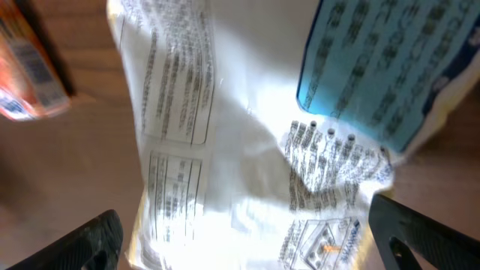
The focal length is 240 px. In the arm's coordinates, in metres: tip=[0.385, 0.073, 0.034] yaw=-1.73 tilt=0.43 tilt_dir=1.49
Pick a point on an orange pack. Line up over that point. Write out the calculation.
Orange pack: pixel (34, 97)
Going straight down, the gripper lands at: (272, 164)
Offset right in the picture ≈ -0.152 m
Offset up in the picture ≈ 0.026 m
Picture right, in the arm's axes = (cos(yaw), sin(yaw)) = (cos(-1.73), sin(-1.73)) = (-0.159, -0.987)
Picture up, in the arm's axes = (-sin(yaw), cos(yaw)) = (0.987, -0.159)
Move = offset right × picture right + offset up × picture up = -0.152 × (-0.159, -0.987) + 0.026 × (0.987, -0.159) = (0.050, 0.146) m
Goal = tip + move = (0.385, 0.073) + (0.050, 0.146) = (0.435, 0.219) m
Distance to move = √(0.050² + 0.146²) = 0.154 m
Already lined up (within 0.02 m)? 0.154 ≥ 0.02, so no
